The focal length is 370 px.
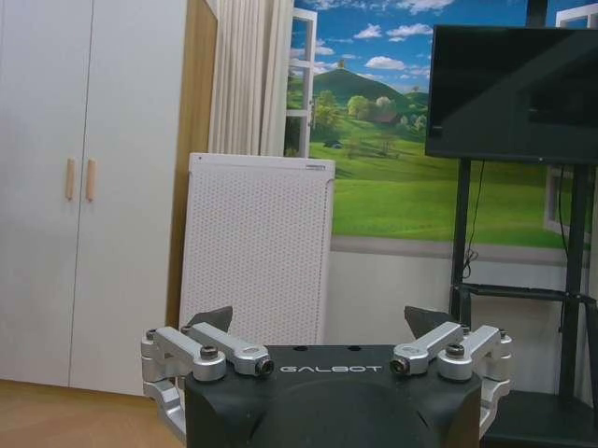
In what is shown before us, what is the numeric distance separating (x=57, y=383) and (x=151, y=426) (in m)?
0.45

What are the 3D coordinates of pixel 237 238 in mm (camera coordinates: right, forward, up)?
(-231, 1369, -31)

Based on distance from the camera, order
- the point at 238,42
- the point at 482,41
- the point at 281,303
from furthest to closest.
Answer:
the point at 238,42 → the point at 482,41 → the point at 281,303

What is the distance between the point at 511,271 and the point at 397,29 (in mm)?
1314

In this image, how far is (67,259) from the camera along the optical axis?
1476 mm

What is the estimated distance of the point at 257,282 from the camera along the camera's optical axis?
4.472 ft

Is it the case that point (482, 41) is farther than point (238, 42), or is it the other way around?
point (238, 42)

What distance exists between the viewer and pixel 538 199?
1.75m

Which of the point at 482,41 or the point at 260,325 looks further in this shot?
the point at 482,41

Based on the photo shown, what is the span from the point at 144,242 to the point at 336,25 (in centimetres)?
140.3

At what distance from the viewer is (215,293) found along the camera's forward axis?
4.522 ft

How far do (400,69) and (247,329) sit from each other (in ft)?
4.70

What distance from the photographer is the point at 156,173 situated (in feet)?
4.71

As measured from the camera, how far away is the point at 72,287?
147.5cm

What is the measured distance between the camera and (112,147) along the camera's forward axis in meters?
1.45

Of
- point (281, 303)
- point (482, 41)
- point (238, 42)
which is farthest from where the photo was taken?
point (238, 42)

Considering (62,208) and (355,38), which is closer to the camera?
(62,208)

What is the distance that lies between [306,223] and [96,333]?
0.96m

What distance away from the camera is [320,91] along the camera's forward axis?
186.0 centimetres

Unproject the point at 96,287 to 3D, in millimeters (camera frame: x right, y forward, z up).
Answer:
(-814, 1465, -231)

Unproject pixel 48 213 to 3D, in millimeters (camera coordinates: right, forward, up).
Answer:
(-1022, 1482, 69)

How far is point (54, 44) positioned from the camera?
1469mm

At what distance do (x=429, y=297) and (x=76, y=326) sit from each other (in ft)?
5.18
